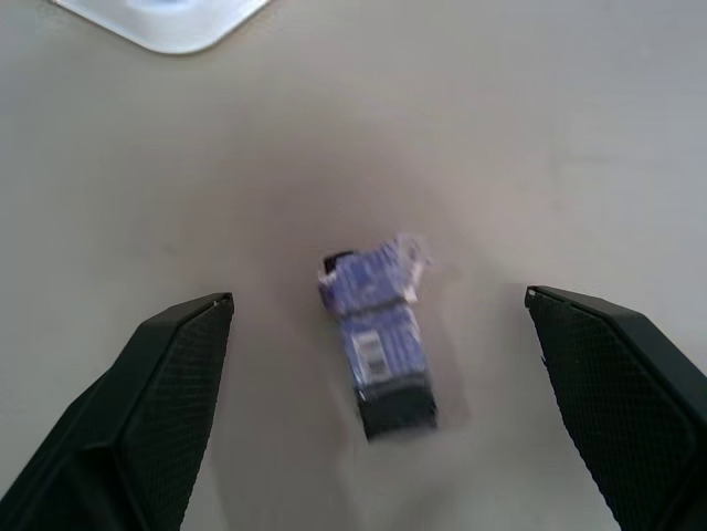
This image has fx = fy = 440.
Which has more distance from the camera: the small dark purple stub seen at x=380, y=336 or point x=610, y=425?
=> the small dark purple stub seen at x=380, y=336
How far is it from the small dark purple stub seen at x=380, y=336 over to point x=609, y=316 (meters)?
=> 0.044 meters
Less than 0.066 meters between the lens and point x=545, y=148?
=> no
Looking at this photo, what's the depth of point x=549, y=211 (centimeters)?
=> 12.0 centimeters
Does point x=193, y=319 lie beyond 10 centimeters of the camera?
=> no
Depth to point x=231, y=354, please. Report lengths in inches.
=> 4.1 inches
